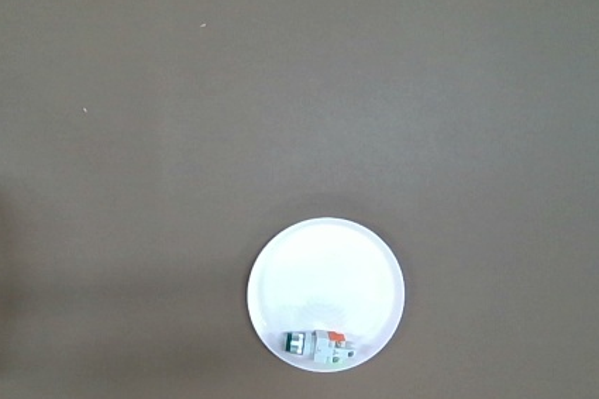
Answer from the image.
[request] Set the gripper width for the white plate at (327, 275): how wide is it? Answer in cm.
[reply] It measures about 18.4 cm.
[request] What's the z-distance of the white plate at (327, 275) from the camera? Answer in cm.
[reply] Close to 65.6 cm.
